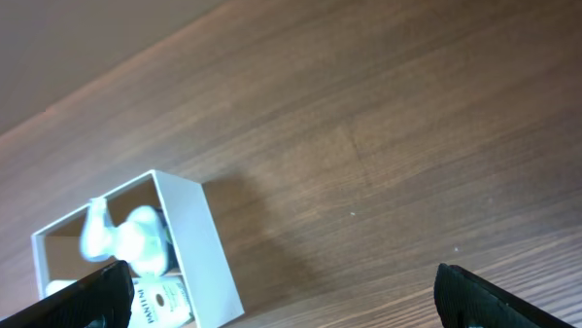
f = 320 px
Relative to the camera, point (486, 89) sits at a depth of 379 millimeters.
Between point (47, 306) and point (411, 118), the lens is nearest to point (47, 306).
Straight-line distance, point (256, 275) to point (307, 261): 70 millimeters.
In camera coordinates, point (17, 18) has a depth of 419 millimeters.
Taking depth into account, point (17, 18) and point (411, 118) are 538 millimeters apart.
